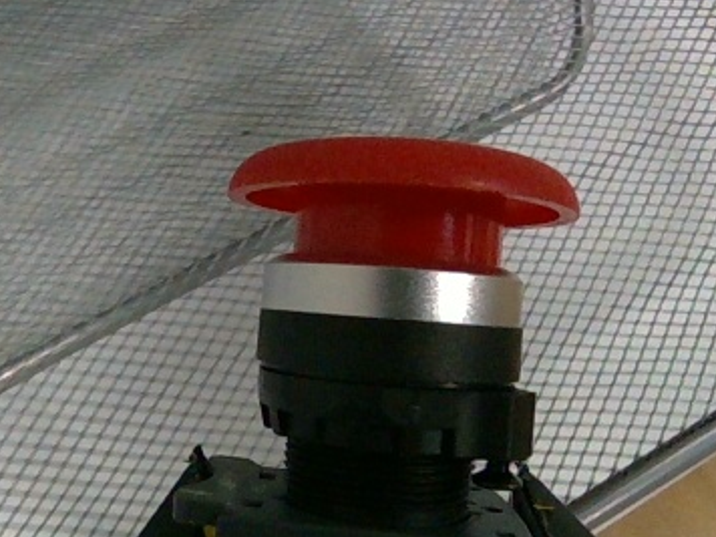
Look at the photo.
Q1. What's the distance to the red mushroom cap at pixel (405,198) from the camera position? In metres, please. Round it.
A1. Somewhere near 0.08 metres.

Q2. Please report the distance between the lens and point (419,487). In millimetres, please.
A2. Its depth is about 78 millimetres.

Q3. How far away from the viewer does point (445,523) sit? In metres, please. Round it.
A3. Roughly 0.08 metres from the viewpoint.

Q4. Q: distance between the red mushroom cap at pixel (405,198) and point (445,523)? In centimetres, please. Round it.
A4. About 3 centimetres.

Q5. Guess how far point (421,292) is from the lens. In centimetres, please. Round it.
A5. Around 8 centimetres.

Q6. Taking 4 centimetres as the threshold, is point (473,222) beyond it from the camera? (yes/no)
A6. Yes

